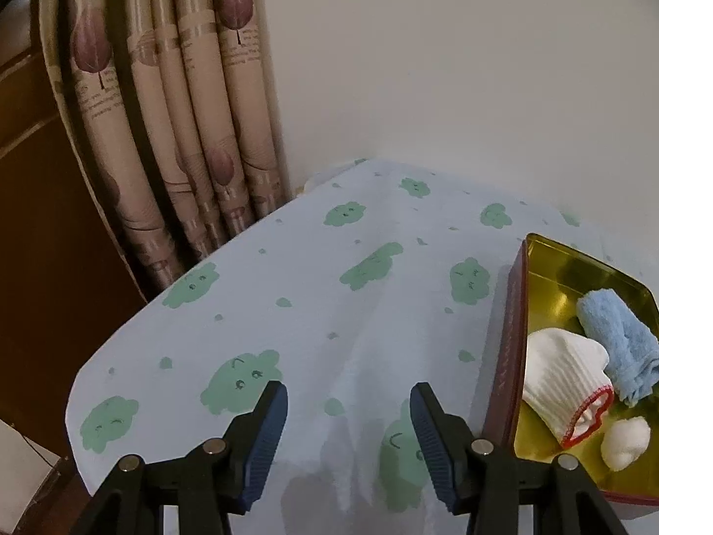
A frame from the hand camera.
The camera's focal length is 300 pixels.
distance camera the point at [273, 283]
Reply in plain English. Close to 279 millimetres.
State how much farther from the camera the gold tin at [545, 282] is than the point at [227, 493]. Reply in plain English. It's 206 millimetres farther away.
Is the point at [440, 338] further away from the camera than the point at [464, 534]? Yes
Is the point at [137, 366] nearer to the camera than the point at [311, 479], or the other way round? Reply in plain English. The point at [311, 479] is the nearer one.
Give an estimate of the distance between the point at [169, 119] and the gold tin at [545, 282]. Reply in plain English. It comes to 643 millimetres.
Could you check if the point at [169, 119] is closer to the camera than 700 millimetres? Yes
